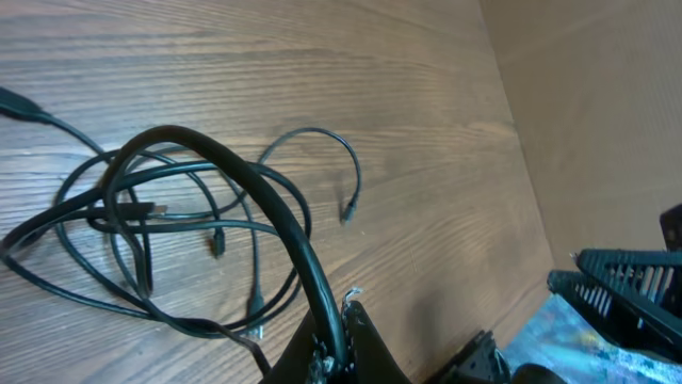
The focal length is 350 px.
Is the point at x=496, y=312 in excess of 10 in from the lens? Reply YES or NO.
YES
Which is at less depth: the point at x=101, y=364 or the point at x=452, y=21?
point at x=101, y=364
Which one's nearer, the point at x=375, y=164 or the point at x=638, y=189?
point at x=375, y=164
